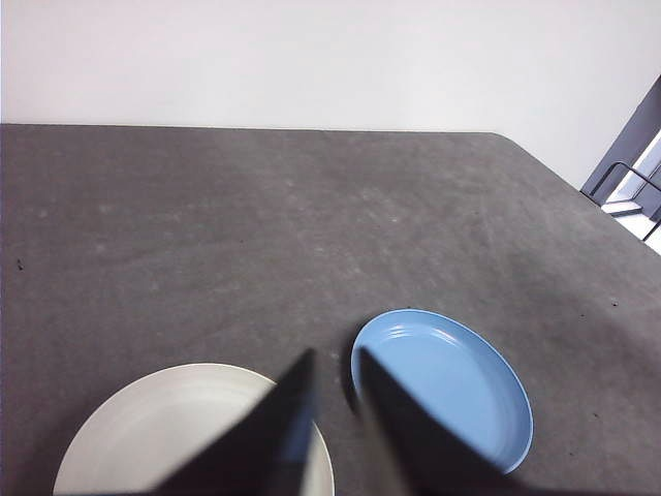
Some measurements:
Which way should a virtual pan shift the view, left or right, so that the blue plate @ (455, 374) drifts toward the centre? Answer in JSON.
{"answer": "right"}

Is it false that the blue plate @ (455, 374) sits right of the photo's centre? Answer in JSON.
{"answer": "no"}

